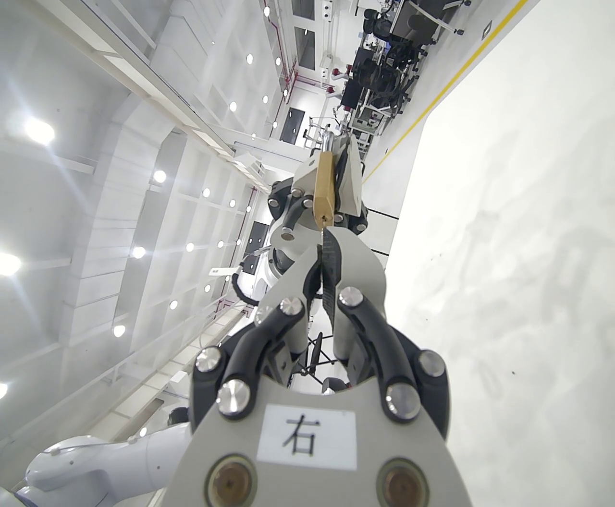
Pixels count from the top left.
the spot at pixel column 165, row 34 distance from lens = 312 centimeters
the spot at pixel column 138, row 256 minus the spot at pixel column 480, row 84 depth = 355 centimeters
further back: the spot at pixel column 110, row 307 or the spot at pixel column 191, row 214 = the spot at pixel column 191, row 214
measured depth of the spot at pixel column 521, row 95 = 25 centimeters
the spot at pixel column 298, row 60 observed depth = 636 centimeters
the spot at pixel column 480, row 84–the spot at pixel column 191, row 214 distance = 539 centimeters
